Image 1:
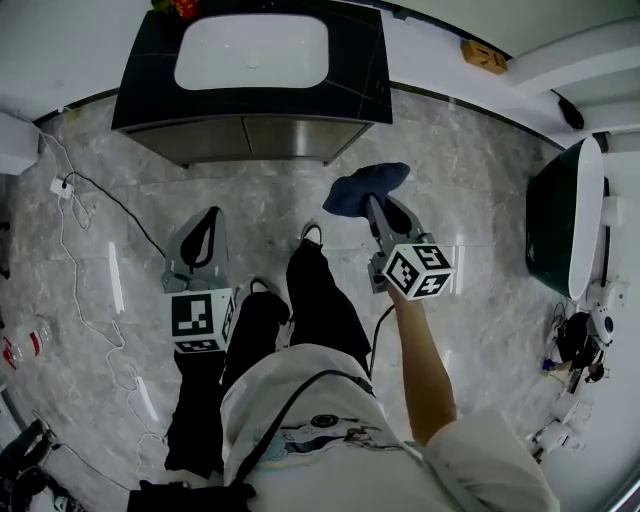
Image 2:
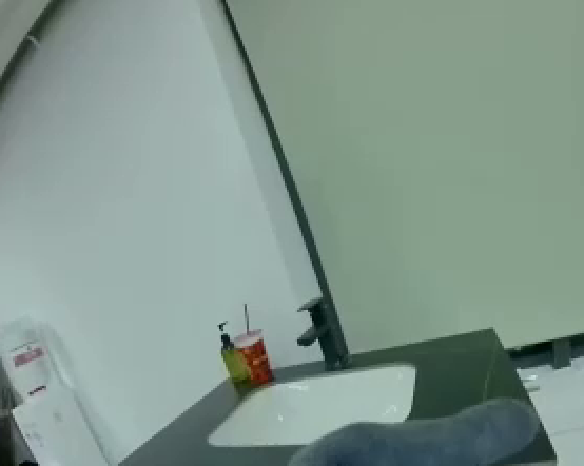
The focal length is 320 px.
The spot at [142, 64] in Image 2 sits 114.5 cm from the camera.
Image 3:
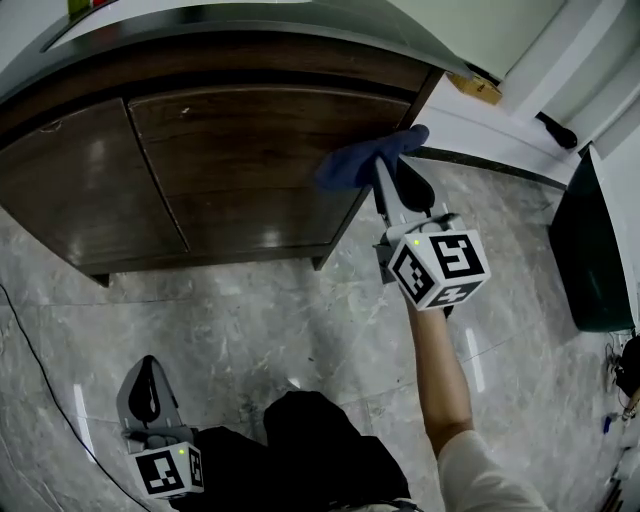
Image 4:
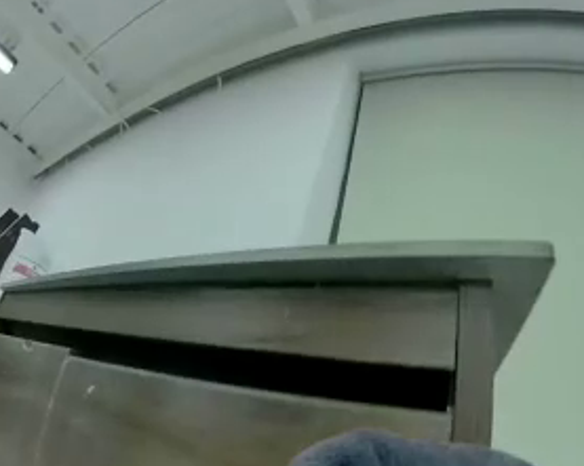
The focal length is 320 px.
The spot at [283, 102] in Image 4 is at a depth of 166.8 cm.
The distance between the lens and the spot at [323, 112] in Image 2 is 109.2 cm.
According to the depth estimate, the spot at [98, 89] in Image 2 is 124.9 cm from the camera.
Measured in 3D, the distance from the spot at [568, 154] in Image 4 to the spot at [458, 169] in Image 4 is 44.0 cm.
